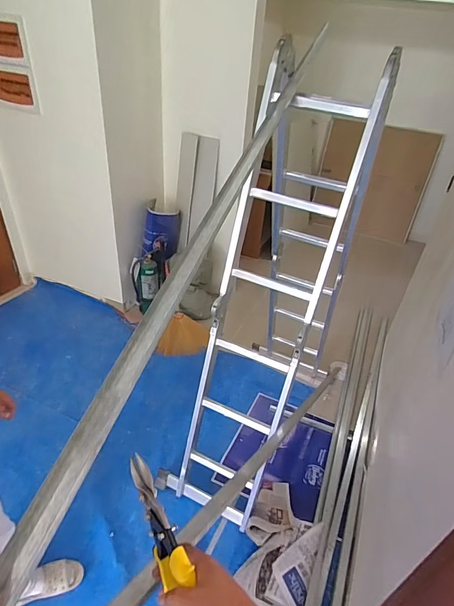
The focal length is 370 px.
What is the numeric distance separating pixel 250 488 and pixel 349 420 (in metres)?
0.897

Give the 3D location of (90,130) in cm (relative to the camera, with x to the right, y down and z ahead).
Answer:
(-78.8, -99.0, 226.4)

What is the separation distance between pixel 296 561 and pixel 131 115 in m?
2.529

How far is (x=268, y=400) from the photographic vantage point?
223.5 centimetres

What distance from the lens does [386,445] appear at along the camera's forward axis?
5.041 feet

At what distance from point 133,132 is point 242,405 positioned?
183.6cm

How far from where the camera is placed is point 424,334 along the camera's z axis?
1790mm

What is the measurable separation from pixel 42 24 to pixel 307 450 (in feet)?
8.703

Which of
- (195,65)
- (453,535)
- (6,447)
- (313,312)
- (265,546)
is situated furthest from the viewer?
(195,65)

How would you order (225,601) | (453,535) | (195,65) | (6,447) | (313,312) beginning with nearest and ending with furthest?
(225,601)
(453,535)
(313,312)
(6,447)
(195,65)

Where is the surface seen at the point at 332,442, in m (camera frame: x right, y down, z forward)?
(0.590, 0.788, 1.980)

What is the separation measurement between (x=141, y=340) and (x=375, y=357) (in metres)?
2.504

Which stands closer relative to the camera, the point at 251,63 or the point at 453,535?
the point at 453,535

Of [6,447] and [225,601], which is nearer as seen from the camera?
[225,601]

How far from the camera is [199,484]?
1.665m

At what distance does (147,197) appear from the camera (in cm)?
272.8

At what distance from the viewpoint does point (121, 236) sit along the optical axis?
2.616m

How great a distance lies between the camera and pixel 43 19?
2.061 meters

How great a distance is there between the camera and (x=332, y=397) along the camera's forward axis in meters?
2.252

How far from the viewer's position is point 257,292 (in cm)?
282.8

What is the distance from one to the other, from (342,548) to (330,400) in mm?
871

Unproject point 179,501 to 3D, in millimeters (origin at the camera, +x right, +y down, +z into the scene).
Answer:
(-214, 907, 1614)
